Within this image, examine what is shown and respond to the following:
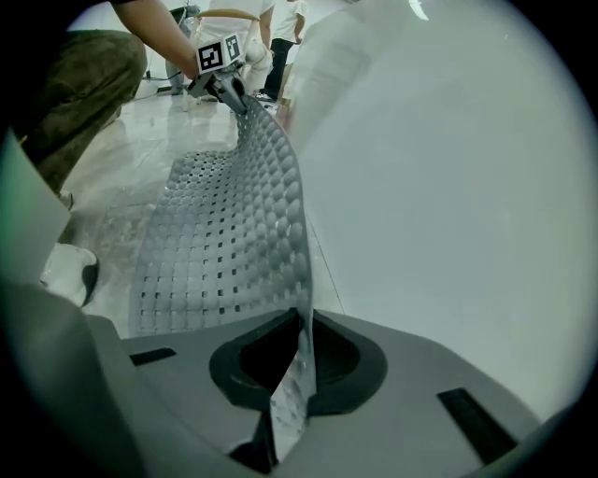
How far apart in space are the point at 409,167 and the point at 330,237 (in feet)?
0.619

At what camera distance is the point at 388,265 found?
6.65 inches

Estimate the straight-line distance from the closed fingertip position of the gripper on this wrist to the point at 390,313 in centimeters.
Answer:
14.9

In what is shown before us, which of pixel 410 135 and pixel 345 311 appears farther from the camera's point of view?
pixel 345 311

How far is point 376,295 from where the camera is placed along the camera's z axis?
0.615 ft

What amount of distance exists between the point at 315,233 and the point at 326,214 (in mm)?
64

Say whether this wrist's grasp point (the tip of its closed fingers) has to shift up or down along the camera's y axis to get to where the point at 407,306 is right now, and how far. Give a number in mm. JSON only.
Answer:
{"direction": "down", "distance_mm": 29}

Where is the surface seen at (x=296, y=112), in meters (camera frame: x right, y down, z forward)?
(-0.017, -0.432, 0.378)

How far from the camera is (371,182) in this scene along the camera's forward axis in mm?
183

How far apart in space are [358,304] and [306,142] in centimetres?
41.4

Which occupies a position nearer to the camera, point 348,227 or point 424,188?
point 424,188

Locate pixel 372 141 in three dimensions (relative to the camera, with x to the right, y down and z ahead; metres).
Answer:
(0.103, -0.144, 0.168)

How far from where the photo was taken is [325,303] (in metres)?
0.251

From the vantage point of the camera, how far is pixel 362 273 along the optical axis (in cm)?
21.2

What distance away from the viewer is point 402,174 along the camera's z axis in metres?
0.139

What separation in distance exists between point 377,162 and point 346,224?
0.368 ft

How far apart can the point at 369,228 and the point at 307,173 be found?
0.783 ft

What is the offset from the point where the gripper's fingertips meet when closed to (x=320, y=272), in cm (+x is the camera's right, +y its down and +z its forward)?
(4.5, 1.3, 17.8)

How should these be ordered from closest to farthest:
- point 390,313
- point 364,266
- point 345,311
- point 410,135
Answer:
point 410,135, point 390,313, point 364,266, point 345,311

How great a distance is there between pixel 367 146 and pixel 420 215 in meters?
0.129

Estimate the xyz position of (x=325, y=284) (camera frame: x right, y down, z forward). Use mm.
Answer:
(48, 89, 273)

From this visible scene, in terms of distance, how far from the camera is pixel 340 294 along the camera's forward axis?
26.2 centimetres

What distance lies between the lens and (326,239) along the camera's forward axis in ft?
0.978

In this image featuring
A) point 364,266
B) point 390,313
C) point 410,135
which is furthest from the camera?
point 364,266

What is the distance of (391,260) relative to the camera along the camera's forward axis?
0.165 meters
